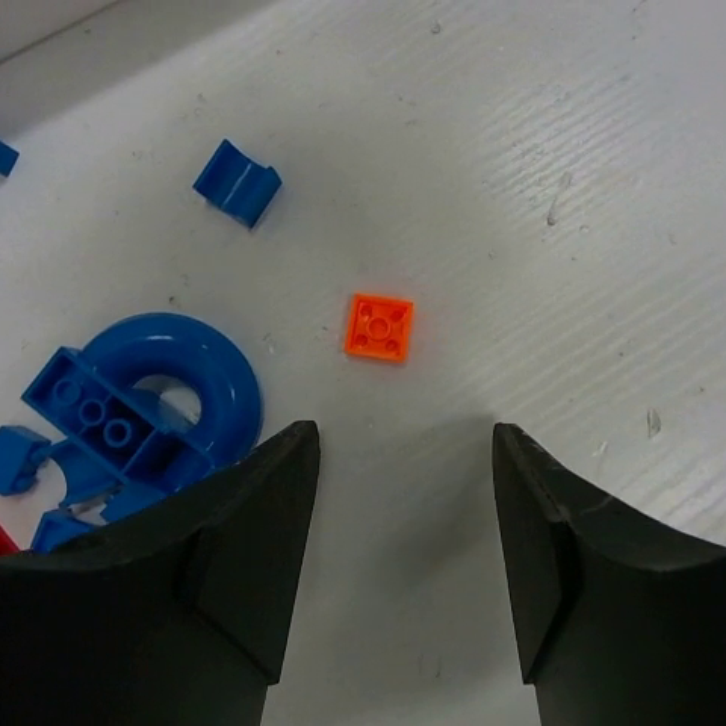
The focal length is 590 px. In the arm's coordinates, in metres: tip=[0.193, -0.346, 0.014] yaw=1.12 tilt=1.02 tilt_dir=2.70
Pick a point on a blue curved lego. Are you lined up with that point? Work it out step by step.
Blue curved lego: at (232, 182)
Spot straight below the gripper: (414, 436)
Offset right in the picture ~ -0.048 m
Offset up in the picture ~ 0.068 m
Picture right, in the arm's axes = (cos(yaw), sin(yaw)) = (cos(1.12), sin(1.12)) = (0.436, 0.900)
Picture up, in the arm's axes = (-sin(yaw), cos(yaw)) = (-0.900, 0.436)
Move = offset right * picture right + offset up * picture up = -0.048 * (0.436, 0.900) + 0.068 * (-0.900, 0.436) = (-0.082, -0.014) m
New position = tip + move = (0.193, -0.346) + (-0.082, -0.014) = (0.111, -0.360) m
Length of the move = sqrt((-0.082)**2 + (-0.014)**2) = 0.083 m
Lined up (within 0.02 m)? 0.083 >= 0.02, so no
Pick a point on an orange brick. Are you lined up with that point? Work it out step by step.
Orange brick: at (380, 321)
Spot straight below the gripper: (414, 436)
Offset right in the picture ~ -0.009 m
Offset up in the picture ~ 0.030 m
Picture right, in the arm's axes = (cos(yaw), sin(yaw)) = (cos(1.12), sin(1.12)) = (0.436, 0.900)
Picture up, in the arm's axes = (-sin(yaw), cos(yaw)) = (-0.900, 0.436)
Move = offset right * picture right + offset up * picture up = -0.009 * (0.436, 0.900) + 0.030 * (-0.900, 0.436) = (-0.031, 0.005) m
New position = tip + move = (0.193, -0.346) + (-0.031, 0.005) = (0.162, -0.341) m
Length of the move = sqrt((-0.031)**2 + 0.005**2) = 0.031 m
Lined up (within 0.02 m)? 0.031 >= 0.02, so no
